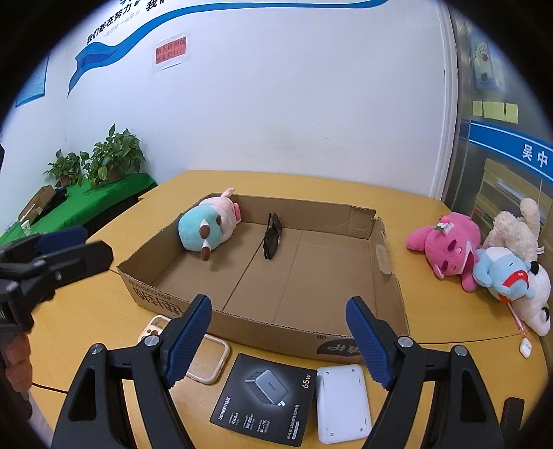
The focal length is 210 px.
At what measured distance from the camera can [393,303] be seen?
0.277 metres

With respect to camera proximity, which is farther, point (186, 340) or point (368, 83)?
point (368, 83)

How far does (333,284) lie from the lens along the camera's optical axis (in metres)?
0.389

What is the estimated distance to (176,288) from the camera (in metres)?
0.368

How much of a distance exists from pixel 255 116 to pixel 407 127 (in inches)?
27.40

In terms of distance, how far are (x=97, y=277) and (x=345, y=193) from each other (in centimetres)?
87.2

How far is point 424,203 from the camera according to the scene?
770 millimetres

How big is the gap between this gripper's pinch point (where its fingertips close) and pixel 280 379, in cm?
14.7

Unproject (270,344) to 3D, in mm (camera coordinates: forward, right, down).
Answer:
(260, -11, 140)

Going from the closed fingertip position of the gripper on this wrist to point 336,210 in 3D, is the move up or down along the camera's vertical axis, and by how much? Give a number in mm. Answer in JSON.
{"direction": "up", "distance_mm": 107}

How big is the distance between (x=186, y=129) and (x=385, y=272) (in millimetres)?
1136

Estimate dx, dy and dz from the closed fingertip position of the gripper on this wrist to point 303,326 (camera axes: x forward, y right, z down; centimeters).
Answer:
(18.3, 3.8, 10.0)

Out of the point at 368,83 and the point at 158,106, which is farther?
the point at 158,106

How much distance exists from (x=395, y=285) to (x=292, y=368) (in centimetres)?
19.5

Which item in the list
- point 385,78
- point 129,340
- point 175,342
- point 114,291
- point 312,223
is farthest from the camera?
point 385,78

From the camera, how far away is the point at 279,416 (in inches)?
6.63

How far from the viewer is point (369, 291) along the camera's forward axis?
36.9 centimetres

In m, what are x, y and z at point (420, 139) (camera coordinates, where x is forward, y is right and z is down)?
(0.730, 0.643, -0.454)

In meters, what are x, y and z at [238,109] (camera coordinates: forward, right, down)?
(0.860, -0.186, -0.617)

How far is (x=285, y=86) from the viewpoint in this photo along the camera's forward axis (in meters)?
0.761

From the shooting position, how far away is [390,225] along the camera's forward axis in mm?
598

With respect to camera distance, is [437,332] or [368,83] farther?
[368,83]

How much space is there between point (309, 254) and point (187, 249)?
0.270 metres

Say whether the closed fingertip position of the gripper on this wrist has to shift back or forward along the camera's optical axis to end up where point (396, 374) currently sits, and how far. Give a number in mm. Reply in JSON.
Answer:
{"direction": "back", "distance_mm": 72}

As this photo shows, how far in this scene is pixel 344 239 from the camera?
51.3 cm

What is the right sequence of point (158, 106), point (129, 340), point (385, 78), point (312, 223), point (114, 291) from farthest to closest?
point (158, 106) > point (385, 78) > point (312, 223) > point (114, 291) > point (129, 340)

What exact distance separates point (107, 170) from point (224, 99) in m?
0.802
